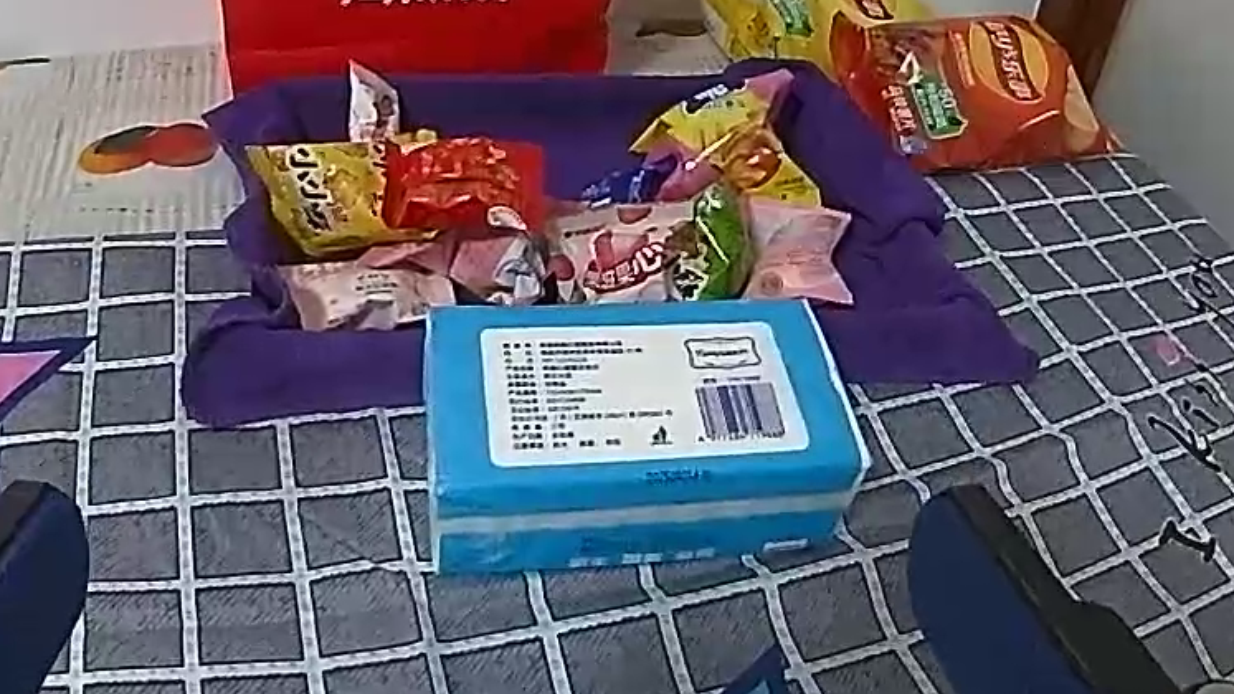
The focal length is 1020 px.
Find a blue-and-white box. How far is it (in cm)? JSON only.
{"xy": [593, 433], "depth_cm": 34.6}
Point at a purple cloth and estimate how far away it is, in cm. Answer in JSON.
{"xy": [914, 323], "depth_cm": 43.4}
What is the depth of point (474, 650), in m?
0.334
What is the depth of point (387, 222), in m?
0.432
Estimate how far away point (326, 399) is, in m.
0.417
